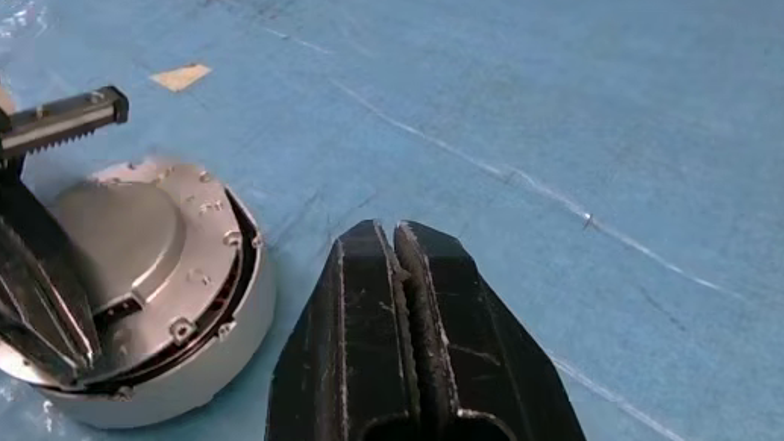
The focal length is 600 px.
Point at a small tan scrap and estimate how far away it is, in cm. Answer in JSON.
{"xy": [179, 76], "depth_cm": 35.0}
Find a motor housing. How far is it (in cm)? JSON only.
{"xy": [182, 384], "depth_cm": 18.3}
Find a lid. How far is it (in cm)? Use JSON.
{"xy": [137, 232], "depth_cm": 19.8}
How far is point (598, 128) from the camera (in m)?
0.262
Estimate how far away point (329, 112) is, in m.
0.300
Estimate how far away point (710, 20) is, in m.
0.305
